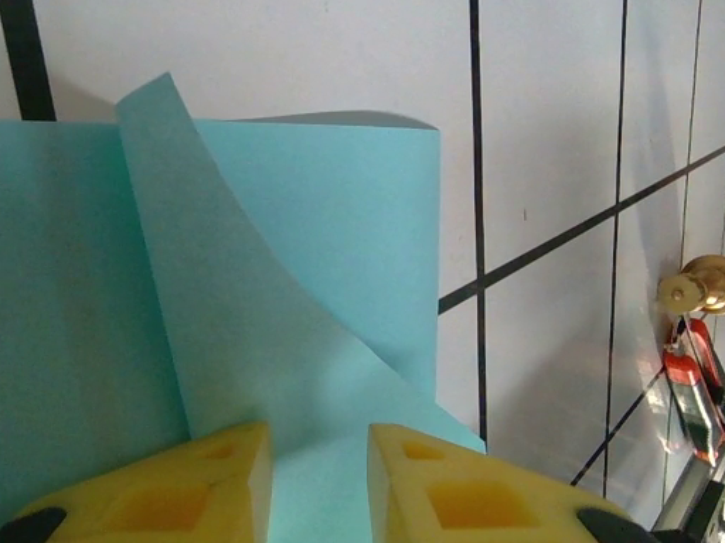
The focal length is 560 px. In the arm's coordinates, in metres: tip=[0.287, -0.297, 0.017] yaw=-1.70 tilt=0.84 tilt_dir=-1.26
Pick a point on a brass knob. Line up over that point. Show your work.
Brass knob: pixel (711, 284)
Going straight down, the gripper lands at: (298, 441)
Offset right in the image ≈ 0.257 m
Offset up in the image ≈ -0.008 m, ignoring height (the point only appears above the landing spot because of the viewpoint)
Image right, in the arm's axes = (cos(yaw), sin(yaw)) = (cos(-1.70), sin(-1.70)) = (-0.129, -0.992)
Image up, in the arm's axes = (-sin(yaw), cos(yaw)) = (0.992, -0.129)
Move = offset right × image right + offset up × image up = 0.257 × (-0.129, -0.992) + (-0.008) × (0.992, -0.129) = (-0.041, -0.254) m
New position = tip + move = (0.287, -0.297) + (-0.041, -0.254) = (0.246, -0.551) m
Distance to move = √((-0.041)² + (-0.254)²) = 0.257 m
Lined up to begin with (within 0.02 m)? 0.257 ≥ 0.02, so no
